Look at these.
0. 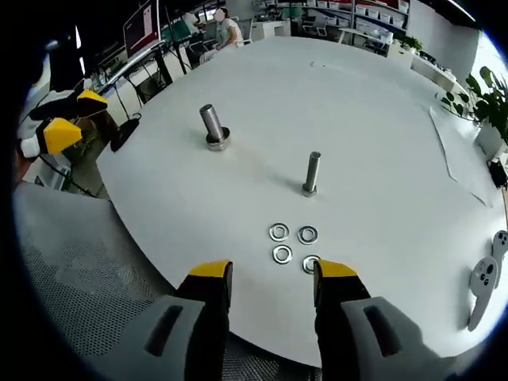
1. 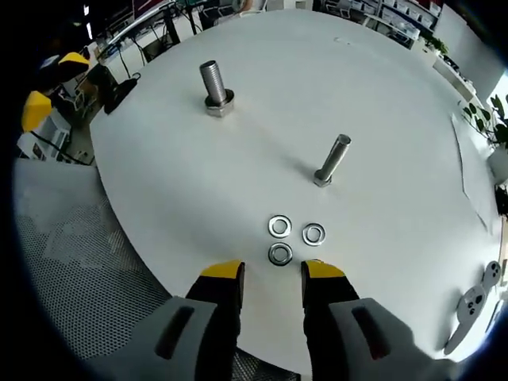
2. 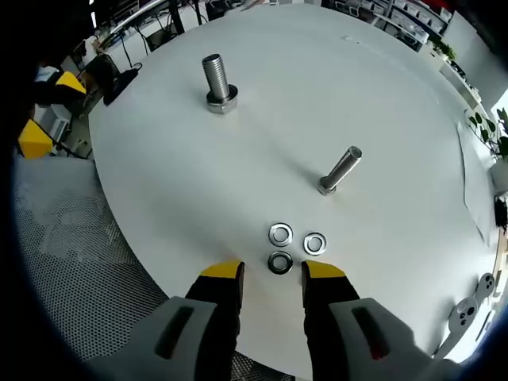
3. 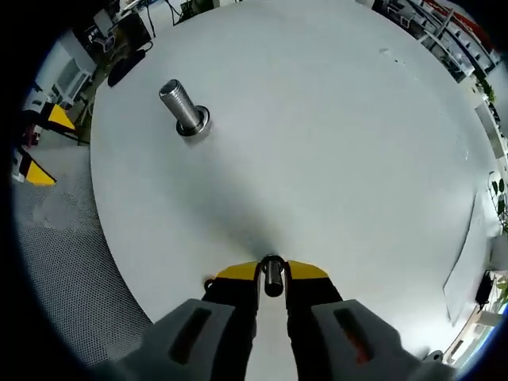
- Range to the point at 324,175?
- 5.7 inches.
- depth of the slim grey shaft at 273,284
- 3.0 inches.
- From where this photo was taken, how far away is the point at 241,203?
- 5.6 inches.
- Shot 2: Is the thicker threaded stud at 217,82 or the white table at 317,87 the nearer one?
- The thicker threaded stud.
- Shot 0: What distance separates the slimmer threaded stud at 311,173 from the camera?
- 6.0 inches.
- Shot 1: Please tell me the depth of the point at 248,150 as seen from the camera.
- 6.4 inches.
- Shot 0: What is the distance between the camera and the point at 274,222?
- 6.7 inches.
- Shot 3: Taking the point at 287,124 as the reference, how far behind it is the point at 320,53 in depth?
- 1.1 inches.
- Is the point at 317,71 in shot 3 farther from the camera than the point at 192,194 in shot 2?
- Yes.
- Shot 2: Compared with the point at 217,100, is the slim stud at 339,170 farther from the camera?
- No.
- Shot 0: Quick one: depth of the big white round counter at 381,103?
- 10.6 inches.
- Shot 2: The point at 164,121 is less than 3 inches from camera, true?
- No.
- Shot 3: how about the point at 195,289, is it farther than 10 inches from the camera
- No.
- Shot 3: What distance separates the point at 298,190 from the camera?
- 5.6 inches.
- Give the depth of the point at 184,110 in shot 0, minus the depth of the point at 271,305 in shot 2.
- 7.9 inches.
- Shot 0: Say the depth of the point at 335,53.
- 19.0 inches.
